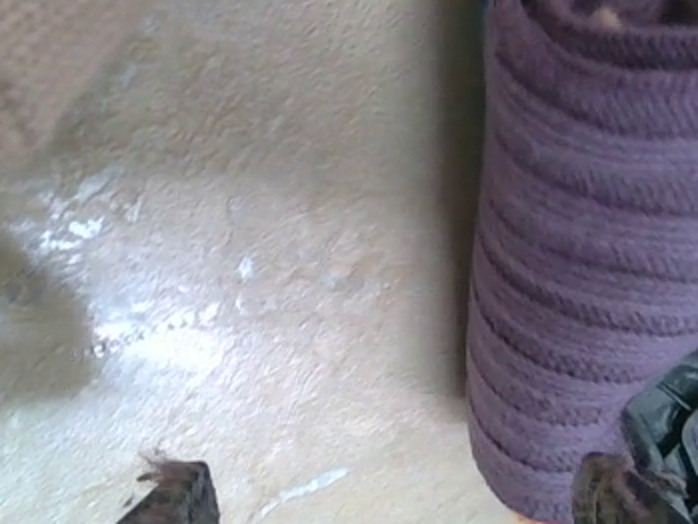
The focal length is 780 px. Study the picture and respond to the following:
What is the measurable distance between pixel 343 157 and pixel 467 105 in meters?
0.03

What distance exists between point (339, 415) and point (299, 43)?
6.7cm

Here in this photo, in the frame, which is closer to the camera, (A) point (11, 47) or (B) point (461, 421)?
(A) point (11, 47)

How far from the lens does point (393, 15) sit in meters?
0.11

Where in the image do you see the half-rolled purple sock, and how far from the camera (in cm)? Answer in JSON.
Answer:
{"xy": [631, 253], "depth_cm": 10.7}

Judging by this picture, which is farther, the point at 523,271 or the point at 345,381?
the point at 345,381

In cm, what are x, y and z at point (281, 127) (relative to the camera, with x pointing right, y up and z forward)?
(-0.9, 1.9, 10.8)

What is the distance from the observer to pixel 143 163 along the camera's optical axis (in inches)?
3.87

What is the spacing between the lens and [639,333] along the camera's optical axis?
11.3cm

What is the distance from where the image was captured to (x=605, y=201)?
0.10 m

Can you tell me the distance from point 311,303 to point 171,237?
28 millimetres

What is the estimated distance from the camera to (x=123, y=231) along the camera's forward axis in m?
0.10

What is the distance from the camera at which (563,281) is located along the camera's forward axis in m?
0.11

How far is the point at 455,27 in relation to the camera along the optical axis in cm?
11.8

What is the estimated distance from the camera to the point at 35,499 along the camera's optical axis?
110 millimetres

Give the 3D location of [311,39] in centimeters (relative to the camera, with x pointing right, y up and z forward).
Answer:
(-0.5, 3.0, 10.4)

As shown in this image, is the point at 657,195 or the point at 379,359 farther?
the point at 379,359
